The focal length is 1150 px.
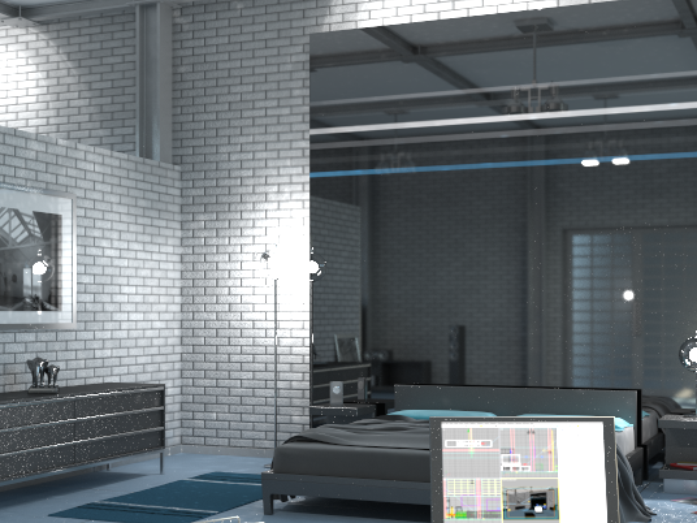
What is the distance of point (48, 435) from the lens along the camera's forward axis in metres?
7.40

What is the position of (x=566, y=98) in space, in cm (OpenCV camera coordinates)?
(161, -121, 867)

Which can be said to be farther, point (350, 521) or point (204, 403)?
point (204, 403)

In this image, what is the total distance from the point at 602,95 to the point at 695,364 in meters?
2.09

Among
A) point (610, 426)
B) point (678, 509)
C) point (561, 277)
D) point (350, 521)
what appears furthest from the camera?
point (561, 277)

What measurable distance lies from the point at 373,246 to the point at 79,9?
3523 millimetres

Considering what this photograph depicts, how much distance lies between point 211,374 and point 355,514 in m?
3.26

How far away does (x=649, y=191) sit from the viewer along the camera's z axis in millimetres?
8406

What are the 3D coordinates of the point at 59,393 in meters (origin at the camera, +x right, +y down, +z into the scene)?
(-1.93, 0.88, 7.62)

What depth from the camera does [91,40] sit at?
10491 millimetres

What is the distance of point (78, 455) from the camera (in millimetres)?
7695

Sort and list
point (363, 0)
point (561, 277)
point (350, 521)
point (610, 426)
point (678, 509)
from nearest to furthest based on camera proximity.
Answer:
point (610, 426)
point (350, 521)
point (678, 509)
point (561, 277)
point (363, 0)

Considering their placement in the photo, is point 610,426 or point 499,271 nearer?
point 610,426

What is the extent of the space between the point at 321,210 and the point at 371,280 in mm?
717

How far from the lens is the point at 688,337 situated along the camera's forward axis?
8253 mm

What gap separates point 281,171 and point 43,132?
2489 millimetres

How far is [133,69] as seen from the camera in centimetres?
1031

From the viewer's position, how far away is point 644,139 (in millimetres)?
8440

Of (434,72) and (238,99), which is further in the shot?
(238,99)

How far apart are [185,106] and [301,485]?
441 centimetres

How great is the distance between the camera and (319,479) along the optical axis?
673cm

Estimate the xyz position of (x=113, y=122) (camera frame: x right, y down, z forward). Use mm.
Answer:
(-2109, -1241, 10371)

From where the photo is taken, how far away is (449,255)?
896 centimetres
